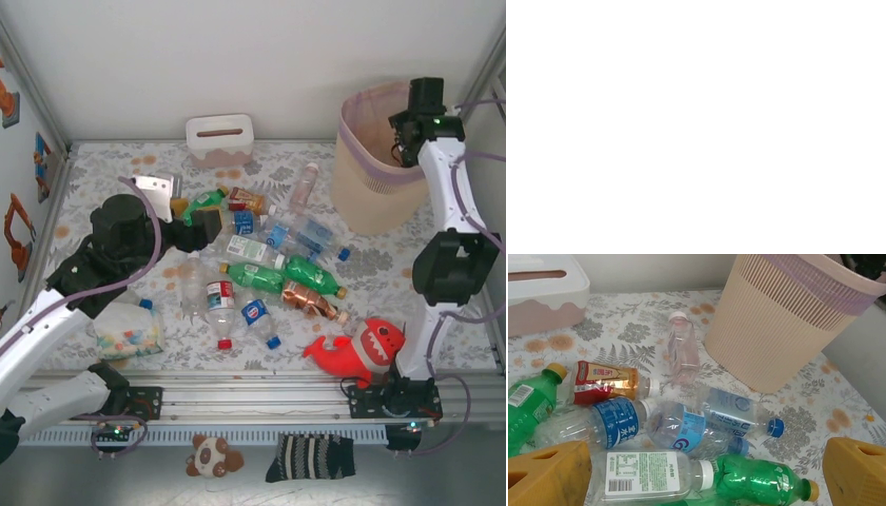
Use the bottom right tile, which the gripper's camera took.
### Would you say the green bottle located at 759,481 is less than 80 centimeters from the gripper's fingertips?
yes

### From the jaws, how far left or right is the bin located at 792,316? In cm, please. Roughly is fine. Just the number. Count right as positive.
+14

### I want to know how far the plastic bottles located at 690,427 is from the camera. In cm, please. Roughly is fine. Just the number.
40

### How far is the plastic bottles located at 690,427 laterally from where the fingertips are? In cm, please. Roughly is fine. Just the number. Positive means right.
-2

